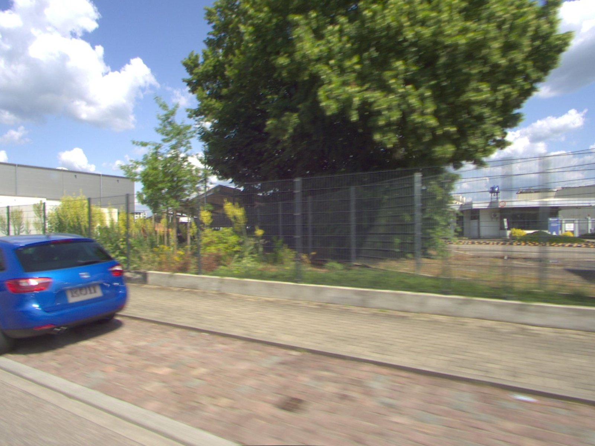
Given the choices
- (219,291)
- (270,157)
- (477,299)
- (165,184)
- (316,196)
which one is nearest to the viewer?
(477,299)

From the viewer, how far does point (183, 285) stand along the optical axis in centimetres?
806

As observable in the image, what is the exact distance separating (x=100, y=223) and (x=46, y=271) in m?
8.29

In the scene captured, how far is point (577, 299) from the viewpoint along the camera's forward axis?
5227 millimetres

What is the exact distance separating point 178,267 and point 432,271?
20.6 feet

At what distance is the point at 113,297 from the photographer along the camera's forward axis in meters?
5.01

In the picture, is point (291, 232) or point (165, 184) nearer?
point (165, 184)

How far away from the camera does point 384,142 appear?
8793 millimetres

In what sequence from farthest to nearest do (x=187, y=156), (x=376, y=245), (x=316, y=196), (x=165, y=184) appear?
(x=316, y=196), (x=187, y=156), (x=165, y=184), (x=376, y=245)

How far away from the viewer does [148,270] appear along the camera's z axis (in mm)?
8885

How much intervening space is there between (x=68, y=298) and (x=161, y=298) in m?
2.70

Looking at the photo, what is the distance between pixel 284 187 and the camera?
17243 millimetres

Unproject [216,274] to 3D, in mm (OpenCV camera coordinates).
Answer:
(-1837, 1137, 8203)

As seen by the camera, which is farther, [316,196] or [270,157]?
[270,157]

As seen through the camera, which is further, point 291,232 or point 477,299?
point 291,232

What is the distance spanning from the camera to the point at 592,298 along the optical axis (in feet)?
17.2

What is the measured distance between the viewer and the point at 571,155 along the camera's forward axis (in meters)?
4.71

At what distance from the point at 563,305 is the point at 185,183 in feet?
37.9

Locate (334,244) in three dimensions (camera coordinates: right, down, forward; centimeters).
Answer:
(124, 70, 1237)

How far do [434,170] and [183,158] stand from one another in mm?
8309

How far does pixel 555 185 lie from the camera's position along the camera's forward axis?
18.3 feet

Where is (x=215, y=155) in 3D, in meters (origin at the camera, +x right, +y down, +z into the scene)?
(-4.27, -3.40, 18.94)

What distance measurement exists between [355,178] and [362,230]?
1671 mm
